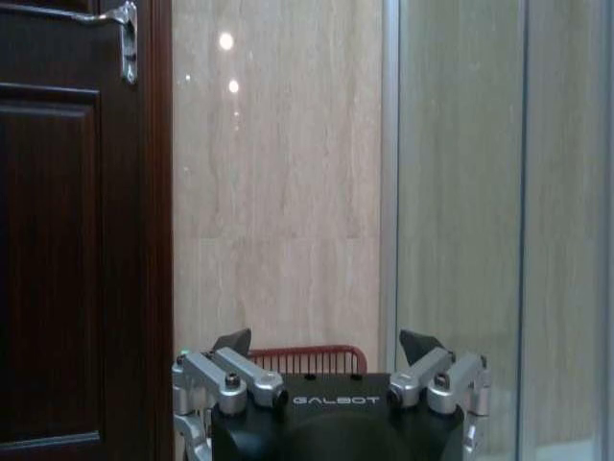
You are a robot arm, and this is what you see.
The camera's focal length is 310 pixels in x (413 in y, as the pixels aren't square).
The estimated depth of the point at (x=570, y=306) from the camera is 368 millimetres.
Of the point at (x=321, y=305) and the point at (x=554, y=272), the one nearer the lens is the point at (x=554, y=272).
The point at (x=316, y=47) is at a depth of 733 millimetres.
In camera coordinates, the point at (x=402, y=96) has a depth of 719 millimetres.
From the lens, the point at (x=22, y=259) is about 714 millimetres away.
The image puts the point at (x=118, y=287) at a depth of 754 millimetres.
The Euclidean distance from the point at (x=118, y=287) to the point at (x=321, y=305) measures 500 millimetres.
